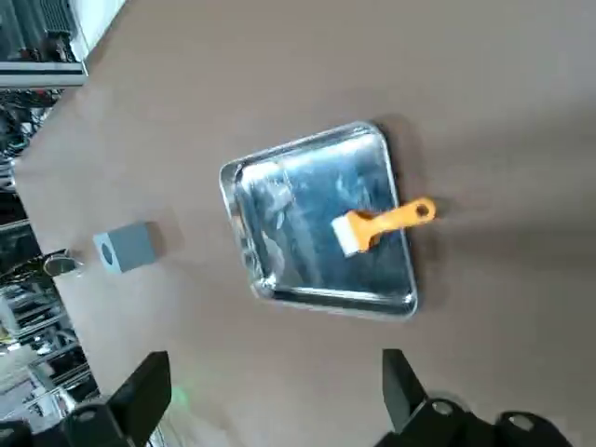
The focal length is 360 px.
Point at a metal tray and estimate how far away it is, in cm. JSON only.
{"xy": [278, 270], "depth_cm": 51.6}
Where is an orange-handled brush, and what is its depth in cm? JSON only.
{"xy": [382, 223], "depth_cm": 35.2}
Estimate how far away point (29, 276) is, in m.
1.194
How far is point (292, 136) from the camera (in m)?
0.425
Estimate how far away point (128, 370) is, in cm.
124.5
